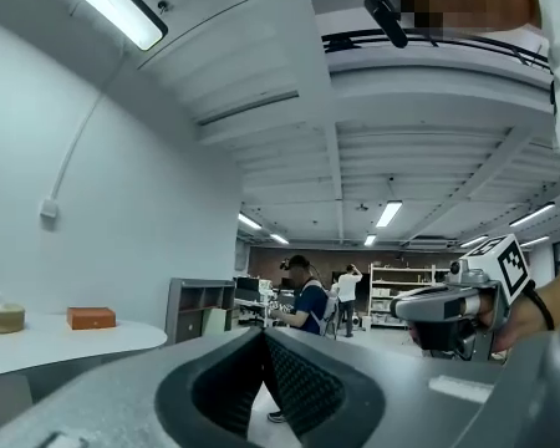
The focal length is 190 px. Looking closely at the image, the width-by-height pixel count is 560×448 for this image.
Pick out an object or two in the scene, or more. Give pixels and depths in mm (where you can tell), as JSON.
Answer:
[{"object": "tabletop", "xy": [44, 342]}, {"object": "orange box", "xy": [91, 317], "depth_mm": 601}, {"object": "small bowl", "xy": [3, 317]}]

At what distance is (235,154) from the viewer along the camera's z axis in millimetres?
2388

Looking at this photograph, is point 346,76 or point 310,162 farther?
point 310,162

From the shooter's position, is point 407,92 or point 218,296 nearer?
point 407,92

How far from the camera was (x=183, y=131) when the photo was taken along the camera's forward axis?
5.160 ft

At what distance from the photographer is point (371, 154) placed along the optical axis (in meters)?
2.18

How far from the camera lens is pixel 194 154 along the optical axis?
1.73m

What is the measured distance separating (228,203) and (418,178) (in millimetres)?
2763

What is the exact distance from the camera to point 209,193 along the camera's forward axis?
1.96 metres

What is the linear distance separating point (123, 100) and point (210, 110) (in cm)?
80.9

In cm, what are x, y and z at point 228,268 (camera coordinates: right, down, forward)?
(-66.2, 57.0, 229.2)

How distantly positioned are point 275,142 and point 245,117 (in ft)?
1.77

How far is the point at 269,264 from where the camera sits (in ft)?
18.59

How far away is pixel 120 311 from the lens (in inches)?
36.94

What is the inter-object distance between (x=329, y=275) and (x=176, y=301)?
4865 millimetres

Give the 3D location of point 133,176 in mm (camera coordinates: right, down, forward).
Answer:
(-1057, -377, 1116)

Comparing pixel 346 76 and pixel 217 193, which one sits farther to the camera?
pixel 217 193

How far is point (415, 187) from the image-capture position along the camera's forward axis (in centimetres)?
272.9
